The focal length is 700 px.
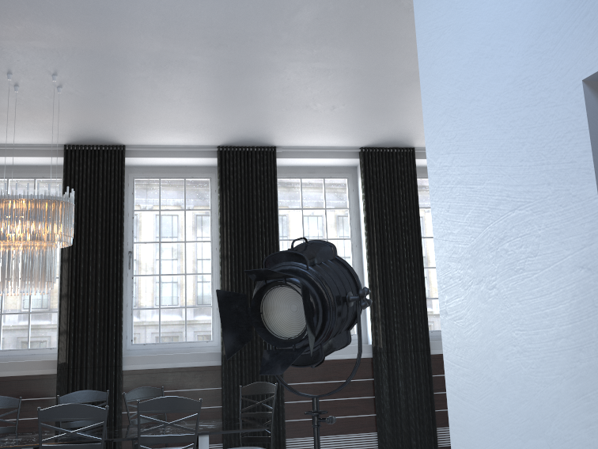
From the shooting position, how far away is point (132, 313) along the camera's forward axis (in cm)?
729

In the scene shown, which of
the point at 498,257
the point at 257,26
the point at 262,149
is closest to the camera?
the point at 498,257

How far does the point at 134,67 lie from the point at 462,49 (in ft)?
10.7

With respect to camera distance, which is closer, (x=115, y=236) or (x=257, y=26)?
(x=257, y=26)

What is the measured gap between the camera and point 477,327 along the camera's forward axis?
2.46 meters

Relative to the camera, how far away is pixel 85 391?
5973mm

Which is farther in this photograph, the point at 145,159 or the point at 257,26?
the point at 145,159

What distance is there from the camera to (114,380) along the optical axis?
22.2 feet

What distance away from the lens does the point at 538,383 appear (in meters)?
2.12

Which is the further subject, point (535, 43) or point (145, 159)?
point (145, 159)

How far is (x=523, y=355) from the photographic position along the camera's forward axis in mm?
2194

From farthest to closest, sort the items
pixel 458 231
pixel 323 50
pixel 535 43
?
pixel 323 50 → pixel 458 231 → pixel 535 43

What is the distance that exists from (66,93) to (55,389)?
2.83 meters

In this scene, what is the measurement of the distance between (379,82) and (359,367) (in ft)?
9.99

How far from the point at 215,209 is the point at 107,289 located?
144cm

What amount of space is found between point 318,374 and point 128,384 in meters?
1.86

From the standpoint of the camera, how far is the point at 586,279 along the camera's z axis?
1902 mm

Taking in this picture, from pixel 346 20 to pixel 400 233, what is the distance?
334 cm

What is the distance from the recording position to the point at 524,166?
85.7 inches

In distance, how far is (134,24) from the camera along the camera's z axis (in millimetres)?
4517

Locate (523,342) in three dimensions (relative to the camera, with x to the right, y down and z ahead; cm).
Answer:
(70, 37, 219)

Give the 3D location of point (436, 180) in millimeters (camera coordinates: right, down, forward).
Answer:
(543, -175, 2756)

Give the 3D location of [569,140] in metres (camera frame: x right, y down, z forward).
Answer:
(0.77, -0.24, 1.96)
